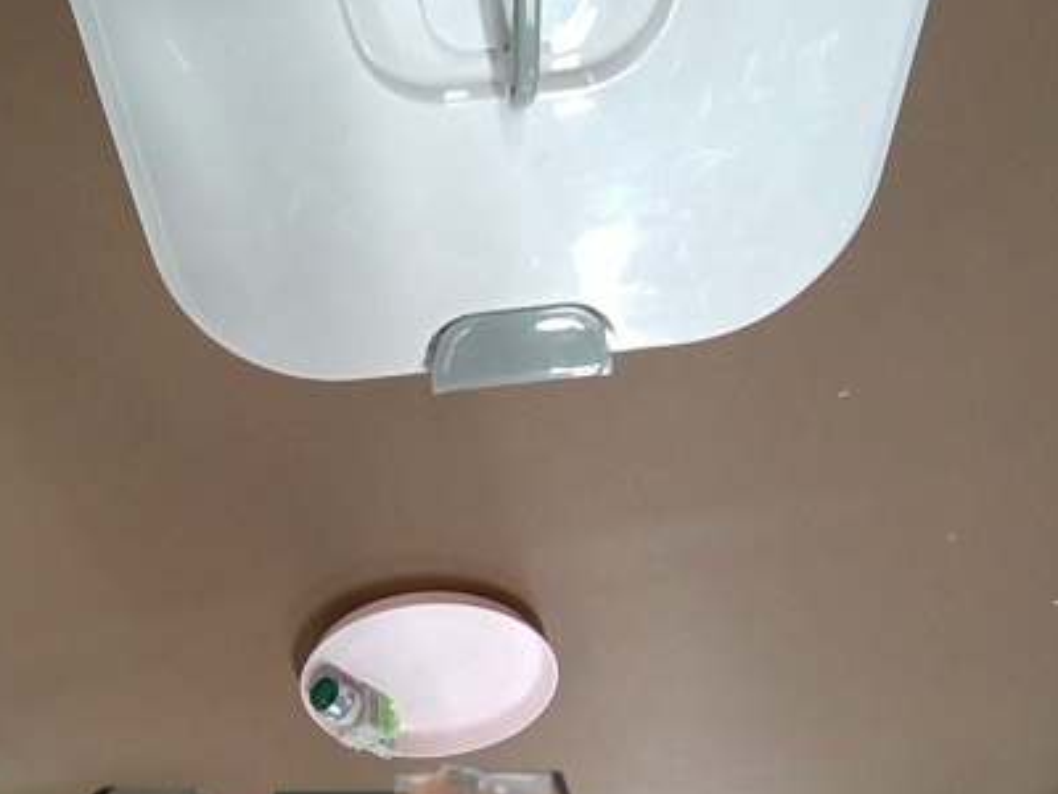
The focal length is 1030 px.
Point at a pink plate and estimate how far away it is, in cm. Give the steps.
Pixel: (466, 673)
Edge pixels: (302, 676), (556, 676)
Span in pixels = 556 - 302 = 254 px
Actual span ≈ 18.0 cm
Depth = focal length * actual span / span in pixels = 1030 * 18.0 / 254 = 73.0 cm
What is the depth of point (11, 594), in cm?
66.8
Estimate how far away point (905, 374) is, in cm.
56.9
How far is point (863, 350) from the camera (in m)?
0.556
